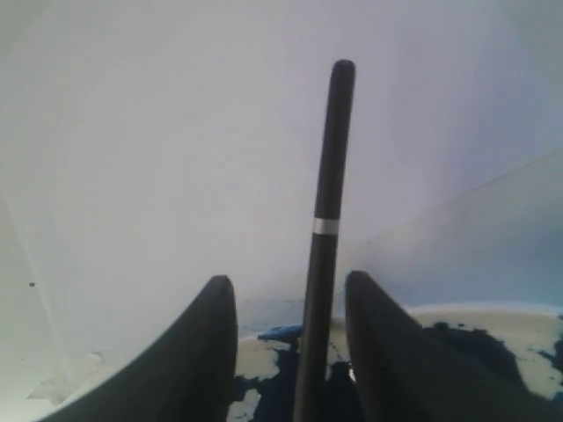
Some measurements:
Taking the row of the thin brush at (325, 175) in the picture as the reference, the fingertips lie below it.
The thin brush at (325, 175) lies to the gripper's right.
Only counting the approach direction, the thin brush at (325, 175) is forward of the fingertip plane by 0.053 metres.
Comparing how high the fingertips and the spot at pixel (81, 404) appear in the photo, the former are higher.
